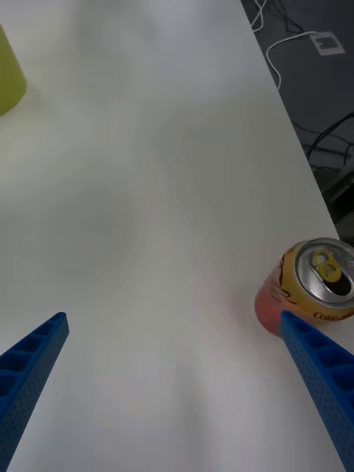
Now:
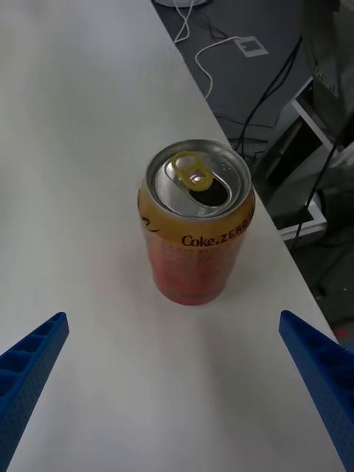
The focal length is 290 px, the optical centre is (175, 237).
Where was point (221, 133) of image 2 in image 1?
[314, 183]
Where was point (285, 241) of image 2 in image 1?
hidden
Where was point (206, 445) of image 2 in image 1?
[287, 444]
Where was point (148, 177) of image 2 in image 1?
[295, 263]
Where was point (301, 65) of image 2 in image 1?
out of view
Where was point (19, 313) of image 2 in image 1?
[149, 320]
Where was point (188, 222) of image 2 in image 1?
[322, 305]
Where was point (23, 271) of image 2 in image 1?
[151, 287]
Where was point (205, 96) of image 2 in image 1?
hidden
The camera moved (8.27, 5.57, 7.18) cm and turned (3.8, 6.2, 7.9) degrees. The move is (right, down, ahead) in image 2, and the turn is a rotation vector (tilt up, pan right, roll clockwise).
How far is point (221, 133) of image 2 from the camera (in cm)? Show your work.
Match in image 1: (314, 183)
Lens distortion: small
Without the rotation = (314, 183) rotated by (-3.8, -6.2, -7.9) degrees = (269, 189)
Disparity in y = 189 − 133 = 56 px
Pixels from centre = 189 − 237 = -48 px
Depth = (focal length × move down − pixels from centre × move ahead) ÷ disparity = (290 × 5.57 − (-48) × 7.18) ÷ 56 = (1615.3 − (-344.64)) ÷ 56 = 1959.94 ÷ 56 = 35.0 cm
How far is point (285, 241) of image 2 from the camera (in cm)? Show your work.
Match in image 1: hidden, so can't triangulate
Estimated depth ≈ 70.1 cm
